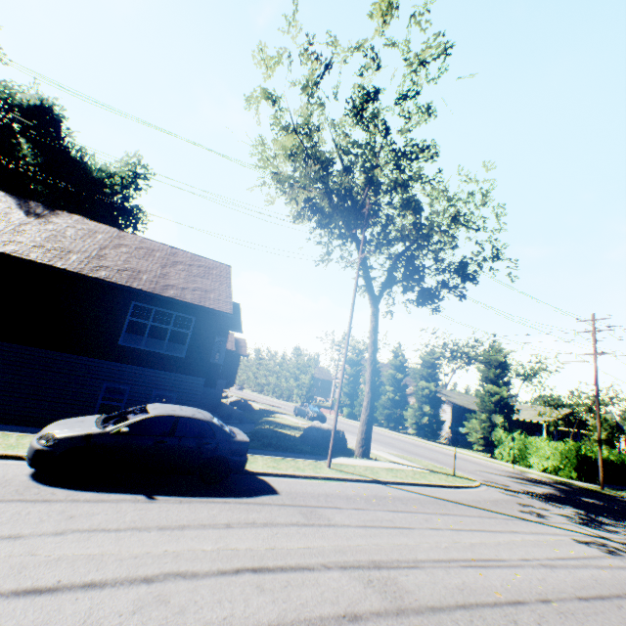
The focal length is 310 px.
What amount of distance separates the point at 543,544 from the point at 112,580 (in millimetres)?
9893

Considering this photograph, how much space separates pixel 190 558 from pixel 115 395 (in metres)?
34.0

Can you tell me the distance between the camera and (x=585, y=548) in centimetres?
848

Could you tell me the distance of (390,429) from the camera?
4147 cm

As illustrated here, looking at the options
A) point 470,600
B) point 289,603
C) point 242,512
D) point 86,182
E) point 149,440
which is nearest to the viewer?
point 289,603

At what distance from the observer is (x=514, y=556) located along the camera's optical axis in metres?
7.04

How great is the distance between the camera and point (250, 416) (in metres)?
29.3

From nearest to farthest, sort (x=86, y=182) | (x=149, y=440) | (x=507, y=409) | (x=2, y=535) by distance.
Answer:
(x=2, y=535) < (x=149, y=440) < (x=507, y=409) < (x=86, y=182)

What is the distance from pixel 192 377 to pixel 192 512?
975cm

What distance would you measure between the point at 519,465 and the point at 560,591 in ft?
78.9

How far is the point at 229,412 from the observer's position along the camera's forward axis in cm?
2827

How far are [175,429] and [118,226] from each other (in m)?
34.5

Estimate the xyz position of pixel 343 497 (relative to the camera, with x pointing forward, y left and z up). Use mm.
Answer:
(9062, -892, -5338)

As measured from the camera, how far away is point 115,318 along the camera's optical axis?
14.3 metres

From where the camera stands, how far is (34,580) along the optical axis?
3.69 metres

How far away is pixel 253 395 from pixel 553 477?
63.2m

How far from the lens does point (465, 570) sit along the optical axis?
5.91 meters

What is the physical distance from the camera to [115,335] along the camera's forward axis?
46.6 ft

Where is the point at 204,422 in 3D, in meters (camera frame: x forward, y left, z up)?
(8.34, 2.88, -2.90)

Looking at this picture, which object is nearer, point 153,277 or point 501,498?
point 501,498

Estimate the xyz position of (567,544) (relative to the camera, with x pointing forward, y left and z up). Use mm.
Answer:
(8531, -6945, -6305)

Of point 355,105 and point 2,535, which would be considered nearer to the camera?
point 2,535

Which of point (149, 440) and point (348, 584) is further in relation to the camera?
point (149, 440)
